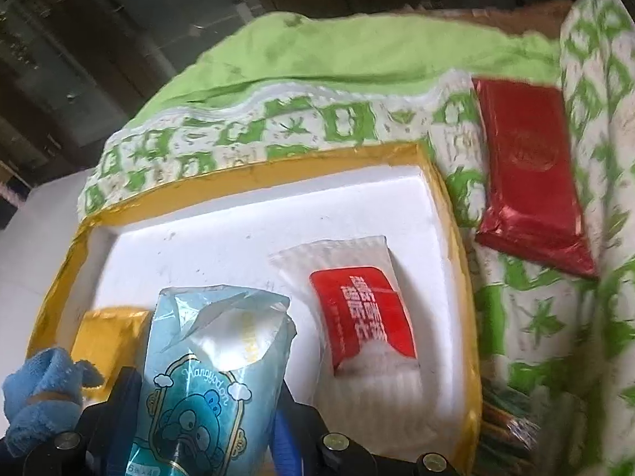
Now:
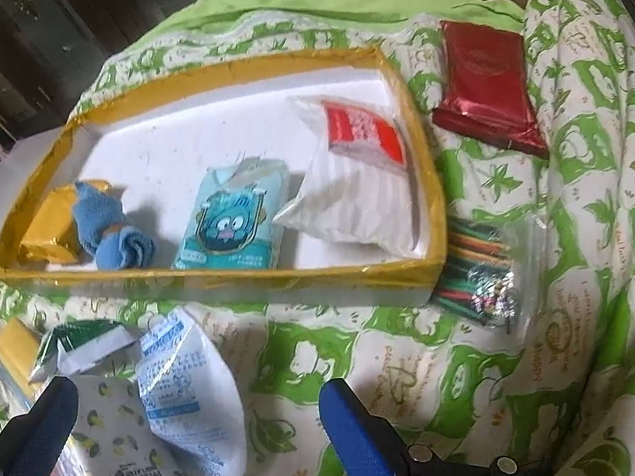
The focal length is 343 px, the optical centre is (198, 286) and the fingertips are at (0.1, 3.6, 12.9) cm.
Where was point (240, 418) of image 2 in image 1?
out of view
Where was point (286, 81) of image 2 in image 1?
[315, 184]
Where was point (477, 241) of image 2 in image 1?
[508, 416]
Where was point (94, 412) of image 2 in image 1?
out of view
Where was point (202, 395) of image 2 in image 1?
out of view
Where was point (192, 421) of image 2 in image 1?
out of view
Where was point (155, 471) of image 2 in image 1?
out of view
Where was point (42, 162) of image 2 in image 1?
[59, 275]
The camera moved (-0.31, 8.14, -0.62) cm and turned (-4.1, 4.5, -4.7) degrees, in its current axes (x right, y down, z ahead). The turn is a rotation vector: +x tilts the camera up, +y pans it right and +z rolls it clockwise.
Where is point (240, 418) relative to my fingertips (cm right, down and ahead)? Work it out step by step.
Match in image 1: out of view, so can't triangulate
Estimated depth ≈ 12.9 cm
Right of the camera ≈ 1.7 cm
Down from the camera ≈ 5.3 cm
From the fingertips = (right, down, depth) - fingertips = (1.7, 5.3, 12.9) - (0.1, 3.6, 12.9) = (1.6, 1.7, 0.0) cm
Between the fingers? maybe
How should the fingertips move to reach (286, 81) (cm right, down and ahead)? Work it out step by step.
Match in image 1: (315, 184)
Lens distortion: too large to triangulate
Estimated depth ≈ 23.0 cm
Right of the camera ≈ 7.0 cm
Down from the camera ≈ -16.2 cm
From the fingertips = (right, down, depth) - fingertips = (7.0, -16.2, 23.0) - (0.1, 3.6, 12.9) = (6.9, -19.8, 10.1) cm
Between the fingers? no
